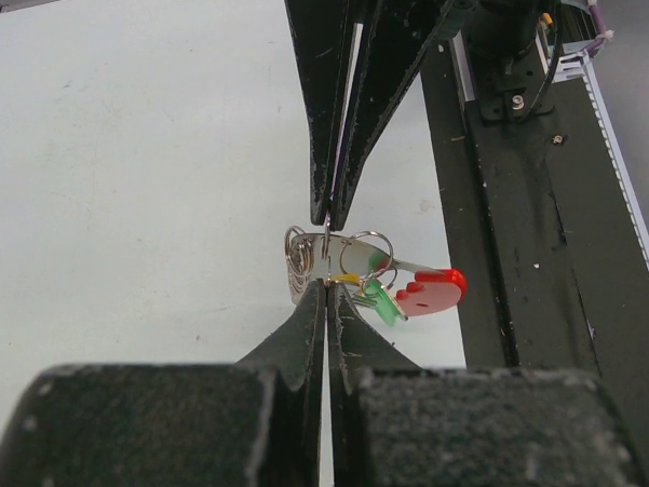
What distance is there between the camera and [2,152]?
548 mm

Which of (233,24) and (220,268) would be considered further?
(233,24)

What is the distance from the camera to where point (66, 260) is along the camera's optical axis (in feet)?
1.556

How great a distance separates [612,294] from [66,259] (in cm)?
54.9

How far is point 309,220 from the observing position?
1.448 ft

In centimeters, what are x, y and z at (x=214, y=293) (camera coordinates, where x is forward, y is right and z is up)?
(42.6, -11.0, -5.0)

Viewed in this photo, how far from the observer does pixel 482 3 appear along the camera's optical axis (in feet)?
1.295

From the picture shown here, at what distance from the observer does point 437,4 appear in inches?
4.34

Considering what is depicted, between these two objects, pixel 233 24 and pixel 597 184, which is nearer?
pixel 597 184

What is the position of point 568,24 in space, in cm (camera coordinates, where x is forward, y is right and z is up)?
(44.7, 26.4, 23.7)

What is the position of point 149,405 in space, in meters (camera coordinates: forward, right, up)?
(0.033, -0.014, -0.013)

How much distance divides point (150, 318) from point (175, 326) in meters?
0.030

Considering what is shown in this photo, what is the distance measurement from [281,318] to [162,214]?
186 mm

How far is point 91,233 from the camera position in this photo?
480 millimetres

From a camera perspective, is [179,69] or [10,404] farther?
[179,69]

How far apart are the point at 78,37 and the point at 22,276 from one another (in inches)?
13.82

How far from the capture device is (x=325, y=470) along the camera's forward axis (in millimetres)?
82

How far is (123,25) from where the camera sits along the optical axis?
588mm

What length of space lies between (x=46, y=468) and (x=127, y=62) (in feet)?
2.096

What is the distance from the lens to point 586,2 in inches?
17.72

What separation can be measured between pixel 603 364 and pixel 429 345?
13.6 cm

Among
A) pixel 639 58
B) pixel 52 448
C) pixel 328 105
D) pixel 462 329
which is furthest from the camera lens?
pixel 639 58

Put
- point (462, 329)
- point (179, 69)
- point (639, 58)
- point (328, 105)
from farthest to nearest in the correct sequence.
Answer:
point (179, 69)
point (639, 58)
point (462, 329)
point (328, 105)
